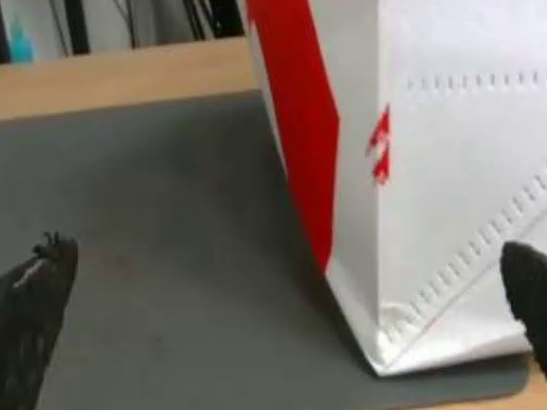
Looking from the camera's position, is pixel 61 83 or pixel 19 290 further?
pixel 61 83

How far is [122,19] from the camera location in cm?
182.0

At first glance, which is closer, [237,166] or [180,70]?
[237,166]

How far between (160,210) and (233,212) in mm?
54

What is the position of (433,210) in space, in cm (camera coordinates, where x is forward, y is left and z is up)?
(20.8, -6.4, -0.2)

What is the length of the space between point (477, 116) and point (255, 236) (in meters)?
0.161

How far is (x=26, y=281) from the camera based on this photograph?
3.81 inches

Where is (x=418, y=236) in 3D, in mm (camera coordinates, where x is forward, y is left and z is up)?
(211, -59, -10)

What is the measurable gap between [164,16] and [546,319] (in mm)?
2708

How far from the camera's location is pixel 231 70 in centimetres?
64.6

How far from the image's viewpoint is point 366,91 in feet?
0.660

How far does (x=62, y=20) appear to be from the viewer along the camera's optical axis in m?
1.321

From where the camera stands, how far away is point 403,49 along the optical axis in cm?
19.4

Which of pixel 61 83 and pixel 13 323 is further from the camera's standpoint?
pixel 61 83

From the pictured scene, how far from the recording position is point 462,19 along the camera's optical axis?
0.624ft

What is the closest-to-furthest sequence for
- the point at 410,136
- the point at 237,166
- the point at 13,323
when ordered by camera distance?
the point at 13,323
the point at 410,136
the point at 237,166

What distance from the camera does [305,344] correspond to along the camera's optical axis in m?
0.248

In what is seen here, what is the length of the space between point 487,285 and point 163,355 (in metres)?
0.149

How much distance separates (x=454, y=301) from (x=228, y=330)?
0.109 m

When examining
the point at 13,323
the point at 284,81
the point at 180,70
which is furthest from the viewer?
the point at 180,70

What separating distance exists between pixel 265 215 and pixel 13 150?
276 mm

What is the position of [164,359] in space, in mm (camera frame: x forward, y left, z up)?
(244, 53, -56)

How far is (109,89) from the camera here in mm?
629
